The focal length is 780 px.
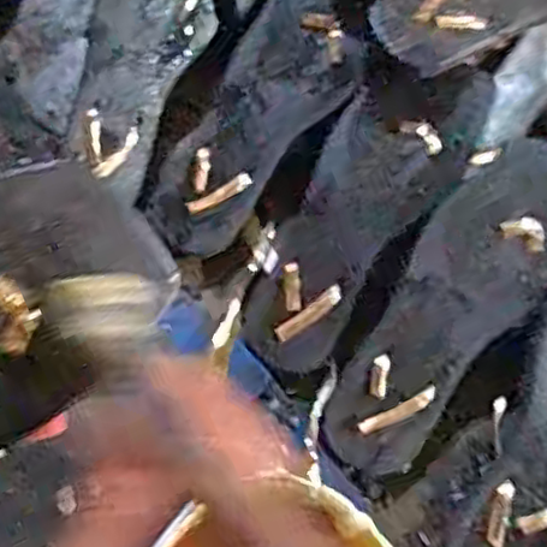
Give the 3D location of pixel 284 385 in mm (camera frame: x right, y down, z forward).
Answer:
(6, 78, 542)

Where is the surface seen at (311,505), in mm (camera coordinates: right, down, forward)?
(20, 124, 418)

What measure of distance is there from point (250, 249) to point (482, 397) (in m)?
0.18

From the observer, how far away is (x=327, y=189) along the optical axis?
1.821 ft

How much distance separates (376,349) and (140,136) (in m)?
0.22

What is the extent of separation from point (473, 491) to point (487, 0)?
32.5 cm

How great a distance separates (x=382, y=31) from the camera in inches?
21.59

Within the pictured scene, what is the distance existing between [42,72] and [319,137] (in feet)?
0.73

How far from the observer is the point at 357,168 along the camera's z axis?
1.815 ft

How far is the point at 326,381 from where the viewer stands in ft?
1.76

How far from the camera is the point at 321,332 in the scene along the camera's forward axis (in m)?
0.54

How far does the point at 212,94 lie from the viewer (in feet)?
1.86

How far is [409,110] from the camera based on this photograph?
54.7cm

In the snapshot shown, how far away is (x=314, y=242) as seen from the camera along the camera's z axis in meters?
0.55

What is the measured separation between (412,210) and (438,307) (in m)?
0.07

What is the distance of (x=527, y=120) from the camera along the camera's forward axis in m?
0.61

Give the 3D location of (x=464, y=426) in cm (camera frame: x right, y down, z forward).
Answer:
(12.3, 10.1, 53.0)

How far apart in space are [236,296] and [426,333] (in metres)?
0.13
